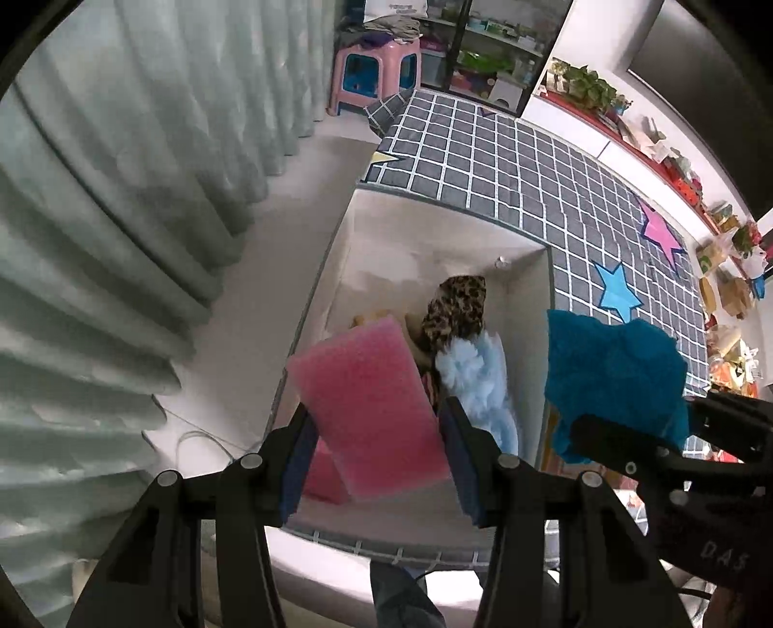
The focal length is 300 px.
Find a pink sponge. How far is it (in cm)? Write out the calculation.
Position in the image: (367, 411)
Endpoints: (319, 435), (424, 393)
Span in pixels = √((424 − 319)² + (435 − 393)²) = 113 px
True span ≈ 4.2 cm
Depth = focal length × true span ÷ span in pixels = 300 × 4.2 ÷ 113 = 11.2 cm
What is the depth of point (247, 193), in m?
0.88
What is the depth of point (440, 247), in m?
0.31
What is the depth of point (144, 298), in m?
0.56
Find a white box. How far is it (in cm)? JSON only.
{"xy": [527, 309], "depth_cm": 27.4}
